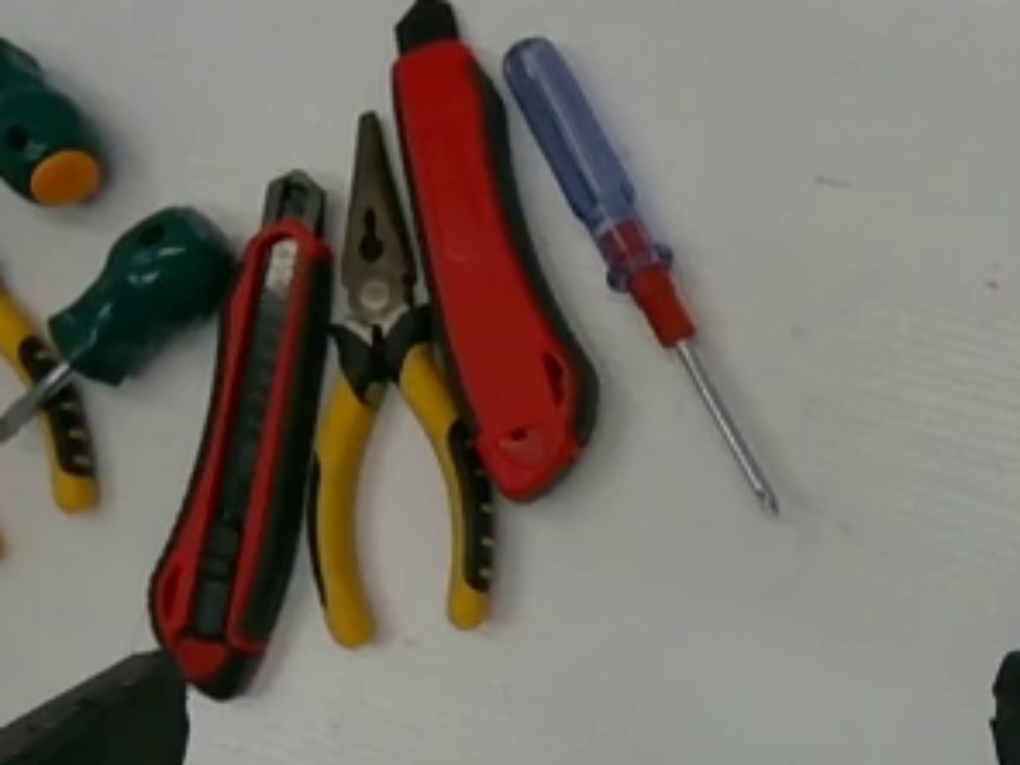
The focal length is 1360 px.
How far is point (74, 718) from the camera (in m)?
0.122
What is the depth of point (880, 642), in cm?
36.7
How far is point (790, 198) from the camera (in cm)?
38.5
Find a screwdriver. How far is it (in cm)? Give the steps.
Position in the image: (587, 163)
Opposite edges: (517, 43), (774, 511)
Size in pixels = √((774 − 517)² + (511 − 43)²) = 534 px
Actual size ≈ 15.6 cm
Depth = focal length × actual size / size in pixels = 1360 × 15.6 / 534 = 39.7 cm
